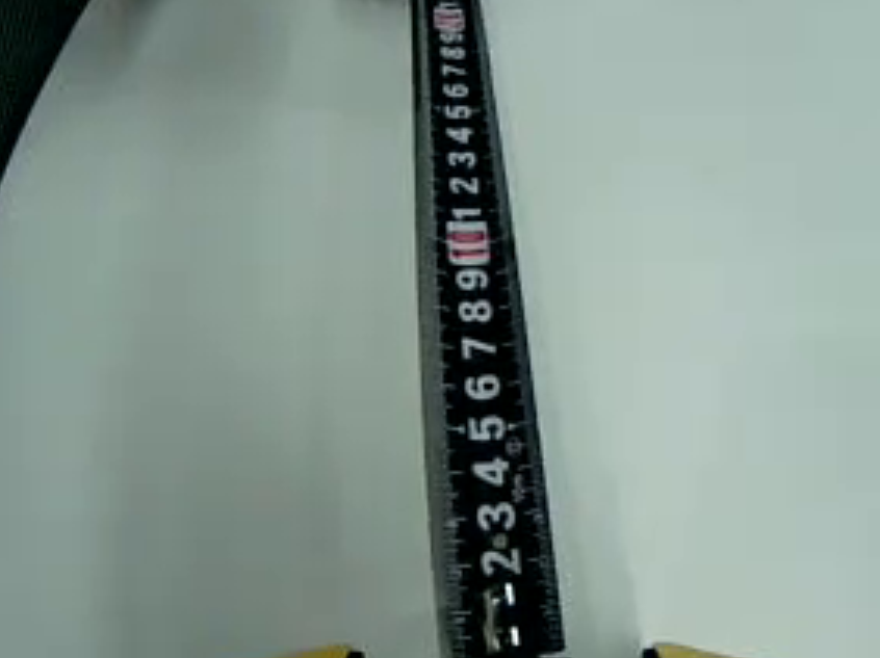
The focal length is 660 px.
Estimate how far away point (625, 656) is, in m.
0.135
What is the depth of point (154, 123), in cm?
21.7
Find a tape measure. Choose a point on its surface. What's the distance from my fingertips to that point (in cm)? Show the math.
Where the fingertips would meet: pixel (527, 647), depth ≈ 12.5 cm
Tape measure: pixel (485, 459), depth ≈ 14.1 cm
Ahead = object depth − fingertip depth = 14.1 − 12.5 = 1.6 cm
Right of the fingertips ≈ -0.9 cm
Down from the fingertips ≈ -3.7 cm
Straight-line distance = √(ahead² + right² + down²) = √(1.6² + (-0.9)² + (-3.7)²) = 4.1 cm
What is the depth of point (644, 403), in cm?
16.1
